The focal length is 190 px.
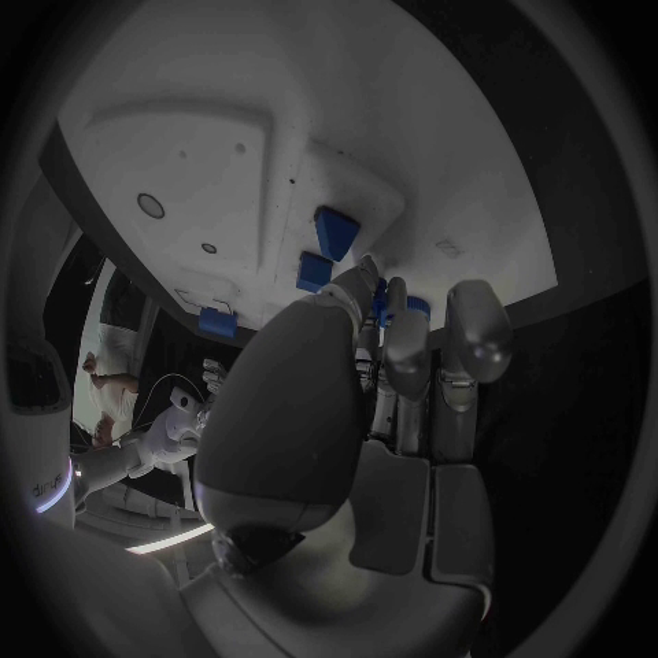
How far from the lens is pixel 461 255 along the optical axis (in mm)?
108

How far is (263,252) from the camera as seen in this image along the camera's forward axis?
139 millimetres

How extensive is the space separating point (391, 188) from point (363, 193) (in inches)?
0.61

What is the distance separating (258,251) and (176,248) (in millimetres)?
83

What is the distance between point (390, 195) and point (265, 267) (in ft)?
0.393

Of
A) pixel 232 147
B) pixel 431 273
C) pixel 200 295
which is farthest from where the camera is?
pixel 200 295

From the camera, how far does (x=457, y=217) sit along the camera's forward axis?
8.4cm

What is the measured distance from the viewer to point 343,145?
0.213ft

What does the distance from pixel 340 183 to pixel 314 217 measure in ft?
0.078

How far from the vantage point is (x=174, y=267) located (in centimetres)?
16.0

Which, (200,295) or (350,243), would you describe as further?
(200,295)

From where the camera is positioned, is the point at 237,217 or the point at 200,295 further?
the point at 200,295

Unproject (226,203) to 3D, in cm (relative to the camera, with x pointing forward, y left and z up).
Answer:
(8.4, 5.8, 5.6)

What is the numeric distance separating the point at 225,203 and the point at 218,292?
0.117 m

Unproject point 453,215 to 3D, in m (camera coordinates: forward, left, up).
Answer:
(0.084, -0.068, 0.052)

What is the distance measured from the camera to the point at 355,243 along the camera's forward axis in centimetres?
10.7

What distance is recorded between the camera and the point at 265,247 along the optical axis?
0.433 ft

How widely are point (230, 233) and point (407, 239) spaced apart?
0.116 m

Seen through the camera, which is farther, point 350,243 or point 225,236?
point 225,236

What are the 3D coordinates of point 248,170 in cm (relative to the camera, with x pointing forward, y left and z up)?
(6.8, 3.8, 5.8)

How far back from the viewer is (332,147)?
0.066 m

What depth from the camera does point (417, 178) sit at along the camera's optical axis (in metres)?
0.072

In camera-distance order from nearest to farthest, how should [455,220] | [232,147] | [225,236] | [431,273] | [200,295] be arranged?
[232,147] → [455,220] → [225,236] → [431,273] → [200,295]
